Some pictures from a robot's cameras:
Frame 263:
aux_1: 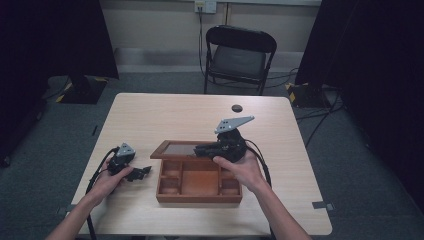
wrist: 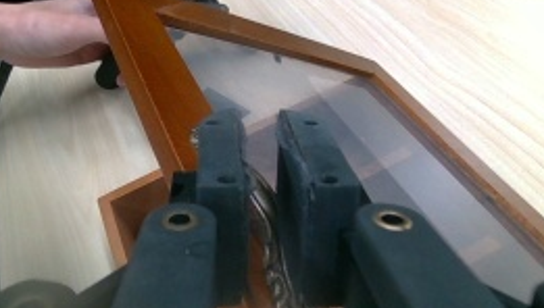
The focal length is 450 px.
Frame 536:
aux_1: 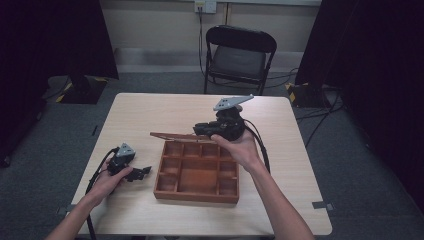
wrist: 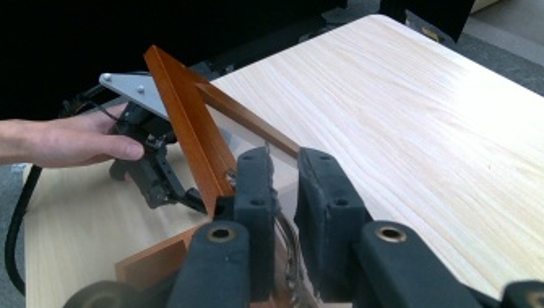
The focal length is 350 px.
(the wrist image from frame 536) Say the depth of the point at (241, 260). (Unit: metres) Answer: 0.063 meters
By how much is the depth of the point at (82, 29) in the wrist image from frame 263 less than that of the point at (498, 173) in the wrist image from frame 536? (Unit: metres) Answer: 0.065 meters
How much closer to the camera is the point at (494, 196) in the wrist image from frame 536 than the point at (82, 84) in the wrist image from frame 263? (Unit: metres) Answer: 0.064 meters
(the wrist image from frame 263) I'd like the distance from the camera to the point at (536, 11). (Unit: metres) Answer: 0.404 meters
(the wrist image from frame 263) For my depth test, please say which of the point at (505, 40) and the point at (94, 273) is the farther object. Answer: the point at (505, 40)
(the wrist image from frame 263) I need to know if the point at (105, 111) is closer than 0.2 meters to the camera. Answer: nope
